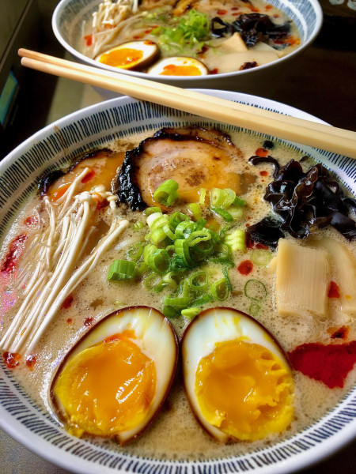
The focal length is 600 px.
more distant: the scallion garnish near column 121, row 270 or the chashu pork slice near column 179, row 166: The chashu pork slice.
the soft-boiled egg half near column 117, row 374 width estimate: 3.7 centimeters.
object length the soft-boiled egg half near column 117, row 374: 5.3 centimeters.
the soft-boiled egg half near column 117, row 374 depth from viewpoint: 21.1 centimeters.
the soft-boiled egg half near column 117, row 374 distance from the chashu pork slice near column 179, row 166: 11.1 centimeters.
